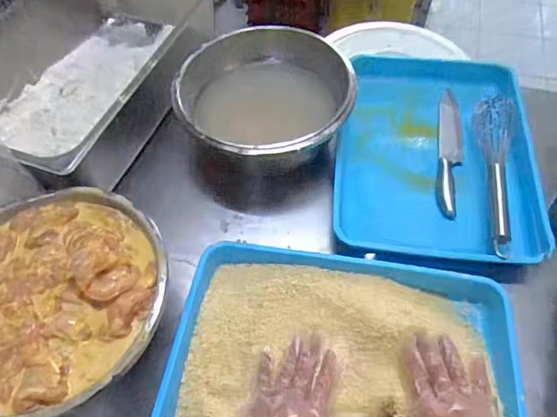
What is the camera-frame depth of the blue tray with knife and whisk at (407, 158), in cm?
72.8
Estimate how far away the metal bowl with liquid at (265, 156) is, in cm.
74.4
